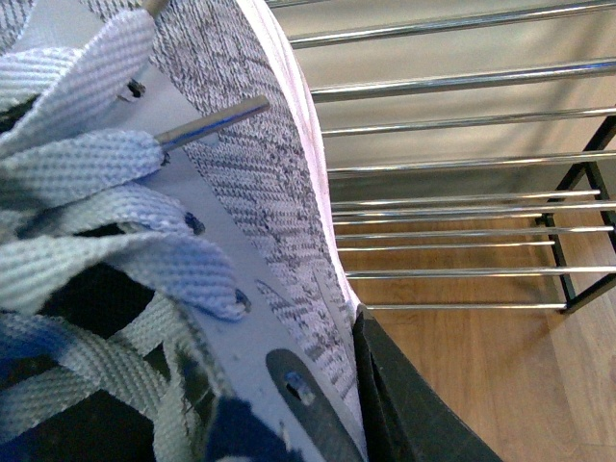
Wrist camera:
How far is the spot at pixel (x=320, y=380) from me, looking through this camera, in mm? Answer: 68 mm.
Please report the distance between the lens and the spot at pixel (x=328, y=334). (Unit: mm) Answer: 75 mm.
Work out how far the spot at pixel (x=288, y=398) is from the camera's viewpoint. (Unit: mm) Answer: 63 mm.
Checking: how far is the spot at pixel (x=381, y=377) from my camera right now, in mm? Answer: 70 mm.
How far is the spot at pixel (x=381, y=377) away from the spot at pixel (x=268, y=373), in mm? Answer: 22 mm.
Could you estimate how far the spot at pixel (x=268, y=373) is from the camera, in mm? Answer: 64 mm.
